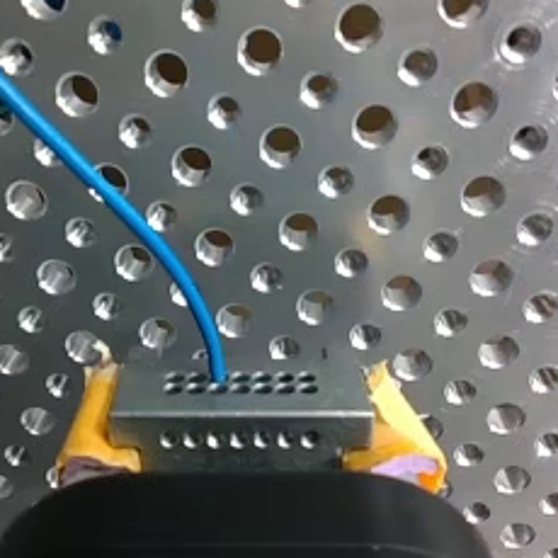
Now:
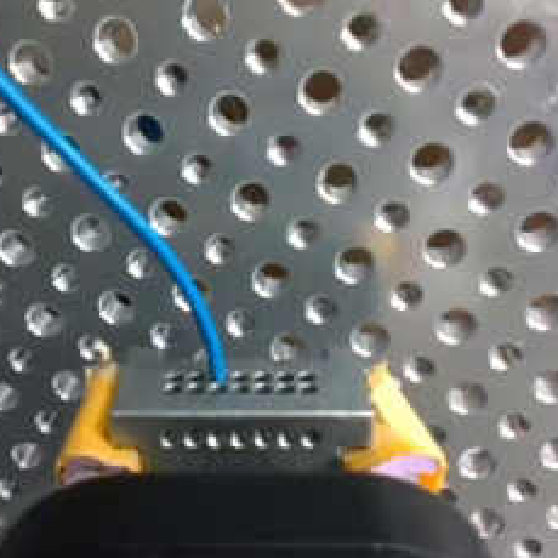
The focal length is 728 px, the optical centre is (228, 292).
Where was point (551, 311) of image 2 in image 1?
[496, 278]
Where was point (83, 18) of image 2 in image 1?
out of view
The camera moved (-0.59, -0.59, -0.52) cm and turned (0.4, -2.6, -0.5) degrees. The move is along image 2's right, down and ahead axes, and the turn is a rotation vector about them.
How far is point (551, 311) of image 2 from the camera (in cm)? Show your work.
Same point in image 1: (496, 278)
Lens distortion: small
Corrected for the turn = (496, 278) rotated by (-0.4, 2.6, 0.5) degrees = (534, 285)
Parallax in y = 285 − 311 = -26 px
Pixels from centre = 285 − 292 = -7 px
Depth = (focal length × move down − pixels from centre × move ahead) / parallax = (728 × (-0.59) − (-7) × (-0.52)) / (-26) = (-429.52 − 3.64) / (-26) = -433.16 / (-26) = 16.7 cm
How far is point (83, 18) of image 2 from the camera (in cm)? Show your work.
Same point in image 1: out of view, so can't triangulate
Estimated depth ≈ 15.5 cm
